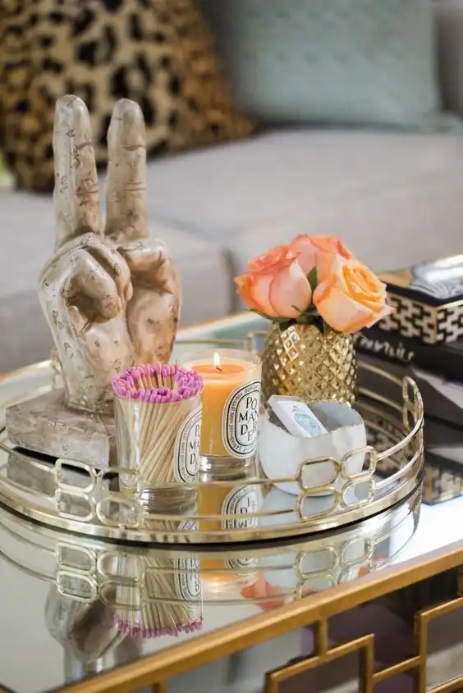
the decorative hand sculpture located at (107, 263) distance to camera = 1.35 m
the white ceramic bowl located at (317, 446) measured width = 0.09 m
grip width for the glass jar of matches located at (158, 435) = 0.06 m
